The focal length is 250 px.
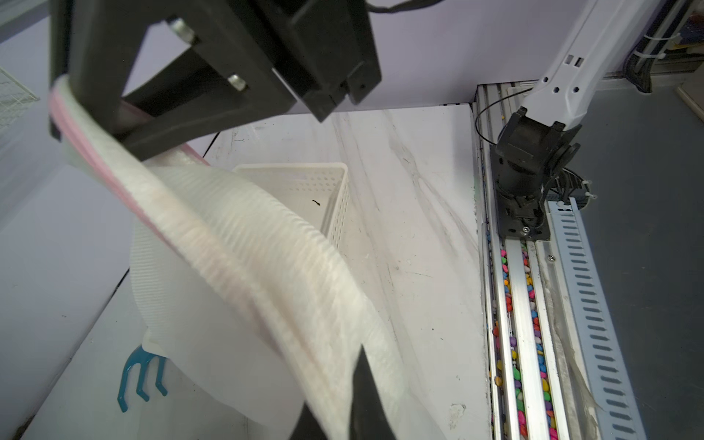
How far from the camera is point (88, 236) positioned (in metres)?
0.479

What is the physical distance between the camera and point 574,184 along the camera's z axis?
0.431 meters

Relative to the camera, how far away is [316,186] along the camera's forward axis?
0.520 m

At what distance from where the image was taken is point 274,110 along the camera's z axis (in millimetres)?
99

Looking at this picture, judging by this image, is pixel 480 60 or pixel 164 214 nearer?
pixel 164 214

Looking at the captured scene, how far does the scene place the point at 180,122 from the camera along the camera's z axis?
0.095m

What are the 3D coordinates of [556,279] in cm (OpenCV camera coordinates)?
(31.3, 8.7, 36.6)

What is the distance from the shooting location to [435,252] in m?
0.427

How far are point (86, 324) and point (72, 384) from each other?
0.096 m

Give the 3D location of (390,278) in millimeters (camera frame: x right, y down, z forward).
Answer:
(74, 98, 420)

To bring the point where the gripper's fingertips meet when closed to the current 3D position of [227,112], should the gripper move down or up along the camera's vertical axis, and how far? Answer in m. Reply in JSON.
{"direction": "up", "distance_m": 0.088}

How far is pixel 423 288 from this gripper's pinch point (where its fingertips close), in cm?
33.4

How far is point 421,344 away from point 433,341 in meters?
0.019

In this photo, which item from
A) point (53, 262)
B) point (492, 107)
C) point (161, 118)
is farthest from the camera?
point (492, 107)

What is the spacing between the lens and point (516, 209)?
1.376ft

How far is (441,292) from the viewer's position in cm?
39.0

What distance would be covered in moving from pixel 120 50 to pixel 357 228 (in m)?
0.431

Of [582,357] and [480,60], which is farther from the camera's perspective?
[480,60]

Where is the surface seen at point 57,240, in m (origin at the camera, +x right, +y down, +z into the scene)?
(-0.515, 0.040, 0.439)

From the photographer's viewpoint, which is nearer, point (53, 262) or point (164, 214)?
point (164, 214)

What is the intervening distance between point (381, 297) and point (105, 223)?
22.38 inches

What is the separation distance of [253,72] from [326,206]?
44.4 cm

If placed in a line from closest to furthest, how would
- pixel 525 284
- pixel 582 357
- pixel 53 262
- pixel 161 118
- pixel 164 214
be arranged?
pixel 164 214, pixel 161 118, pixel 582 357, pixel 525 284, pixel 53 262

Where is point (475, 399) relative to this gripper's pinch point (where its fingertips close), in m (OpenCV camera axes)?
(0.165, 0.168, 0.220)

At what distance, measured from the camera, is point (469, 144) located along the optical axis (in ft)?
1.757

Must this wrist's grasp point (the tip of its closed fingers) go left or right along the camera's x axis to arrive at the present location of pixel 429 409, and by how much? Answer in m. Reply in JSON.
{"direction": "right", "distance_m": 0.108}

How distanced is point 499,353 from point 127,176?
428 millimetres
